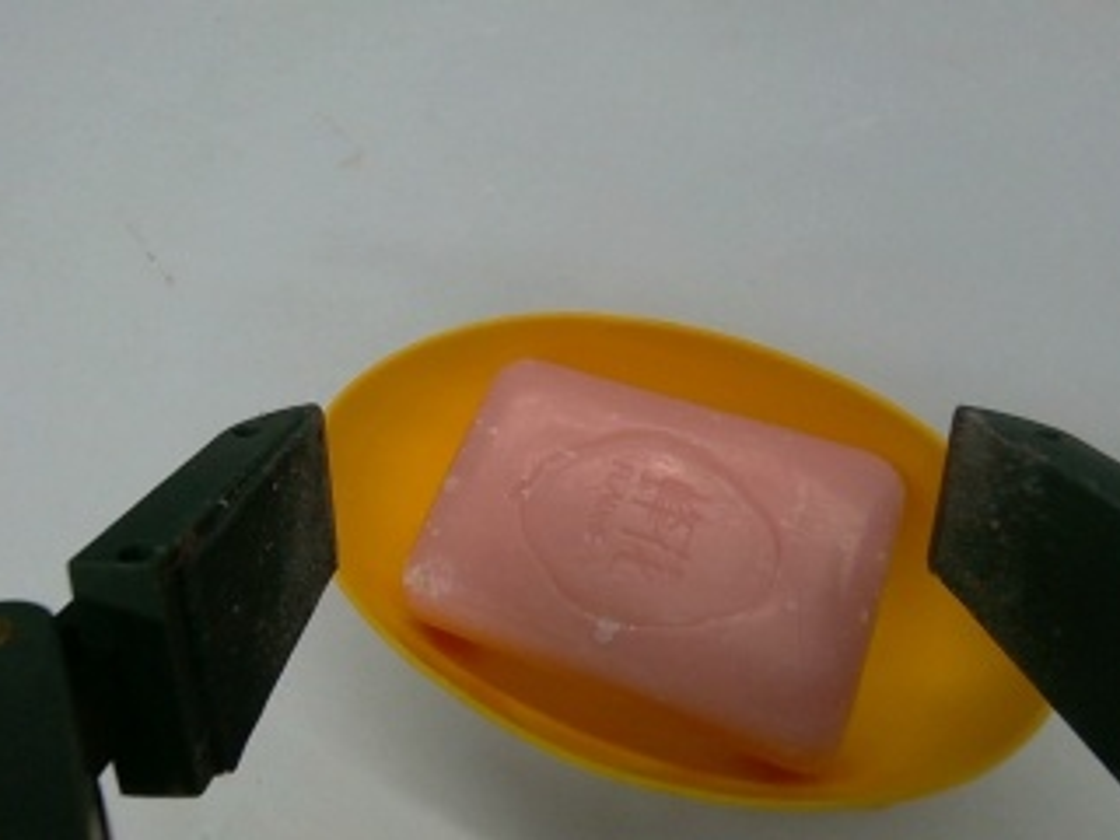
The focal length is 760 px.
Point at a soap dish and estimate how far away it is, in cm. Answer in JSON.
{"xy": [390, 421], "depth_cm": 14.8}
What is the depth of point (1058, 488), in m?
0.08
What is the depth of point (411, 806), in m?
0.16
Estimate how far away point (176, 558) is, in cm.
6.6
